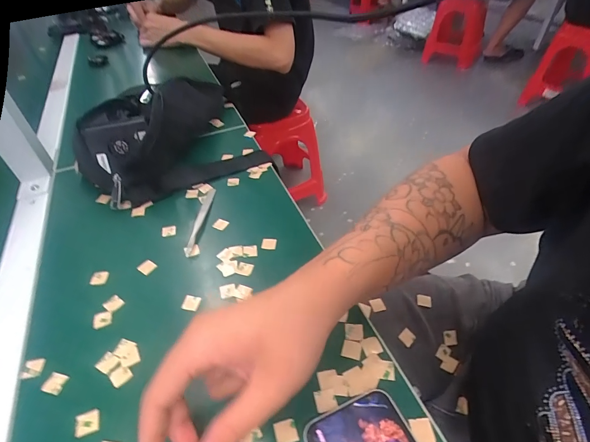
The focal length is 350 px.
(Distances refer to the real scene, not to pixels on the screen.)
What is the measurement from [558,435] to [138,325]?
33.3cm

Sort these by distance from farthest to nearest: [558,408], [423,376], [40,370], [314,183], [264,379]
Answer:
1. [314,183]
2. [423,376]
3. [40,370]
4. [558,408]
5. [264,379]

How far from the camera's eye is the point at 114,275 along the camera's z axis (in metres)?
0.374

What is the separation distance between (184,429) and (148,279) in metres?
0.181

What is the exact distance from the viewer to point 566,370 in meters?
0.231

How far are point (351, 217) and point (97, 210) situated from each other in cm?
118.6

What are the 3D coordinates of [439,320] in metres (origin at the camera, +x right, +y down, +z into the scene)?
(0.167, 0.115, 0.403)

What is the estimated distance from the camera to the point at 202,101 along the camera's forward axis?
1.960 ft

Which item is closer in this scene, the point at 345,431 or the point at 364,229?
the point at 345,431

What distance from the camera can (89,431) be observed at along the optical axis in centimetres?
26.4

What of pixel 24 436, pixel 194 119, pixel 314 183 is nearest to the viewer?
pixel 24 436

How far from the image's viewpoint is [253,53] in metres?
1.002

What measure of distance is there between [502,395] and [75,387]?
0.405 m

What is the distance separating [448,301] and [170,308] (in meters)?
0.314

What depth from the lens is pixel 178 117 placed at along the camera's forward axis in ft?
1.787

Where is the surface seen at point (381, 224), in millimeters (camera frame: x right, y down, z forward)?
(73, 3, 293)

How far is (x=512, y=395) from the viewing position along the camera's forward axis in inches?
13.99

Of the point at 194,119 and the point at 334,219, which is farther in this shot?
the point at 334,219

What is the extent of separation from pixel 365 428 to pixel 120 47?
1.169 m

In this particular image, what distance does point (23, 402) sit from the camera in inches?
11.12

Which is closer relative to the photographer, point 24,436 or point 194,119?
point 24,436

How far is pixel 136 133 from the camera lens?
45.1 cm

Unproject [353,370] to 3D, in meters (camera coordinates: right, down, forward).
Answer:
(0.048, 0.123, 0.285)
